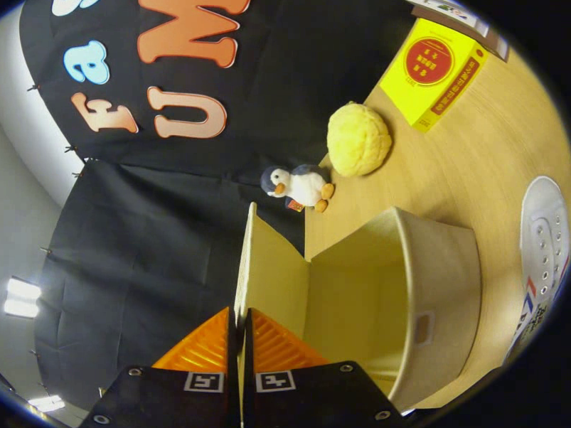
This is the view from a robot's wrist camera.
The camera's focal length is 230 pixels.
Prompt: Which is nearer in depth, the round yellow plush at column 359, row 138 or the small penguin plush at column 299, row 186?
Response: the round yellow plush

Prompt: So how far away from us is the point at column 342, row 69 in this picture (millimeters)?
Response: 533 millimeters

Prompt: The point at column 87, row 152 — depth (millimeters)?
Response: 978 millimeters

Prompt: Tell me the distance from the viewpoint to the point at column 358, row 325. Answer in millimeters.
Response: 340 millimeters

Prompt: How far is it from the round yellow plush at column 359, row 138 over to the small penguin plush at column 299, row 186 (millimeters)?
Response: 285 millimeters

Prompt: So how far away from us is the point at column 411, row 80 in this picture (millimeters)?
Response: 334 millimeters

